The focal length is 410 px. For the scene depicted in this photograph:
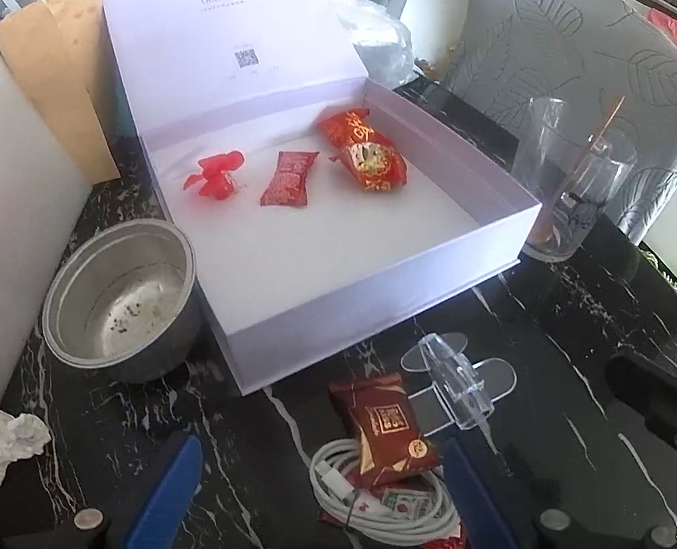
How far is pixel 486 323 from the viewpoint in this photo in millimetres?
259

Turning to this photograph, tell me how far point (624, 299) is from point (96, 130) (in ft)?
1.561

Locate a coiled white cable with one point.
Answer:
[378,505]

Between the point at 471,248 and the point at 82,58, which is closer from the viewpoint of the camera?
the point at 471,248

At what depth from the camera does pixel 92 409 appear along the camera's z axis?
205mm

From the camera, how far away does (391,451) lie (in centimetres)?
18.3

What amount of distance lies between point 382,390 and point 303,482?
0.066 metres

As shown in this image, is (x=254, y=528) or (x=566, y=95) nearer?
(x=254, y=528)

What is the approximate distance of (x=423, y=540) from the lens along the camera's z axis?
0.496 ft

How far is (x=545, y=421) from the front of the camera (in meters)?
0.213

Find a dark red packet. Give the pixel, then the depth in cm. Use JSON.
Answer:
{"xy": [383, 432], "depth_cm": 18.9}

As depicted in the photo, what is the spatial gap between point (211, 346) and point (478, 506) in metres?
0.194

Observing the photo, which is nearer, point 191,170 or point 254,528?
point 254,528

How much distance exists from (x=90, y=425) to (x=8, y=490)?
7.6 centimetres

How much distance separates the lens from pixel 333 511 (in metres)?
0.162

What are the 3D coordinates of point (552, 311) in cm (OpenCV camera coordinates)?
(15.5, 2.3, 26.8)

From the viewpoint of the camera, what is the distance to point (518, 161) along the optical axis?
10.74 inches

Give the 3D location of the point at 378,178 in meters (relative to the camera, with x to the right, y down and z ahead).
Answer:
(0.032, -0.077, 0.319)

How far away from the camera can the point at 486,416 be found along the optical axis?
0.693 ft
